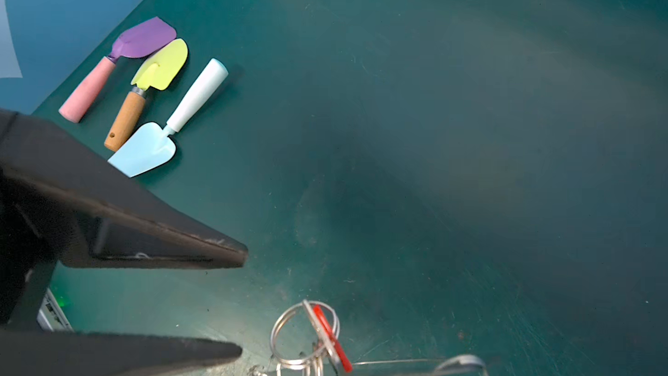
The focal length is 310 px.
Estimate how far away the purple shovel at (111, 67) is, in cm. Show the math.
Physical size ≈ 20.2 cm
Edges: (59, 112), (164, 22)
Apparent size = √((164 − 59)² + (112 − 22)²) = 138 px
Depth = focal length × physical size ÷ apparent size = 310 × 20.2 ÷ 138 = 45.4 cm
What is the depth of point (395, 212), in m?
0.330
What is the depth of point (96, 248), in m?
0.126
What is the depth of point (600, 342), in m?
0.262
